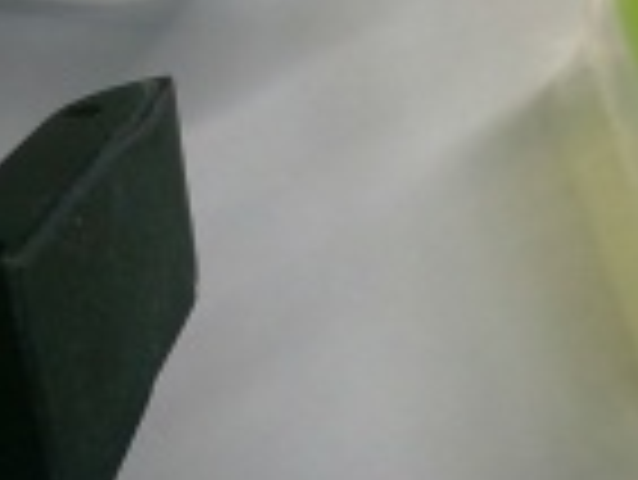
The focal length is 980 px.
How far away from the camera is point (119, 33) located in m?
0.170

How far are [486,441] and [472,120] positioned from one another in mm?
60

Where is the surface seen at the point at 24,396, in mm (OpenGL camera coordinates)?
(-21, -11, -74)

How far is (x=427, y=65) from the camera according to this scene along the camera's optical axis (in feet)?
0.612

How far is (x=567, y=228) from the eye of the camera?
0.617 feet

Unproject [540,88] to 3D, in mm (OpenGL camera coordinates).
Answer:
(45, 31, -193)

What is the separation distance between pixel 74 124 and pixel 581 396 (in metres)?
0.119

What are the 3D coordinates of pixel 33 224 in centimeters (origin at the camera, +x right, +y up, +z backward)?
(-2.1, 0.1, -7.7)

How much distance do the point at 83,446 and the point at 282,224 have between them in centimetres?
9.3

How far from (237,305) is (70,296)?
87 millimetres

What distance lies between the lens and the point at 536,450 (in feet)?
0.576

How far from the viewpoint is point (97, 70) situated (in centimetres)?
16.8

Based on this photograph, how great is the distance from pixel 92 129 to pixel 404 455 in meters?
0.096

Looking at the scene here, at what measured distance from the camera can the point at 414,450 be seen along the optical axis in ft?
0.554

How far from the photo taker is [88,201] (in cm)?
8.3

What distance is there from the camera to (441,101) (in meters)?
0.185

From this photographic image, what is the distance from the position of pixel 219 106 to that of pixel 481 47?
55 millimetres

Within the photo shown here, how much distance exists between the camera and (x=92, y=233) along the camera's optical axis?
8.3cm
